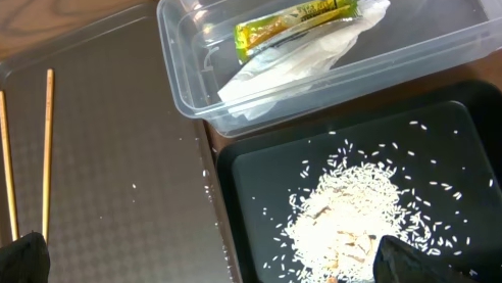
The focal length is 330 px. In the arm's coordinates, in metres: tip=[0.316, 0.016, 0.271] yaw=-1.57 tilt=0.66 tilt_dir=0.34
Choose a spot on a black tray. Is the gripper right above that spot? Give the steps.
Black tray: at (481, 154)
Where the gripper would land: (271, 220)
Error right in the picture: about 0.204 m
Error up in the picture: about 0.067 m
Picture right, in the arm's axes = (cos(yaw), sin(yaw)) = (cos(-1.57), sin(-1.57)) = (0.001, -1.000)
Picture up, in the arm's axes = (-sin(yaw), cos(yaw)) = (1.000, 0.001)
Move = error right * picture right + error up * picture up = 0.204 * (0.001, -1.000) + 0.067 * (1.000, 0.001) = (0.067, -0.204) m
Target = tip + move = (0.316, 0.016) + (0.067, -0.204) = (0.383, -0.188) m
Length of the move = sqrt(0.067^2 + (-0.204)^2) = 0.215 m
Lined up (within 0.02 m)? 0.215 >= 0.02, so no
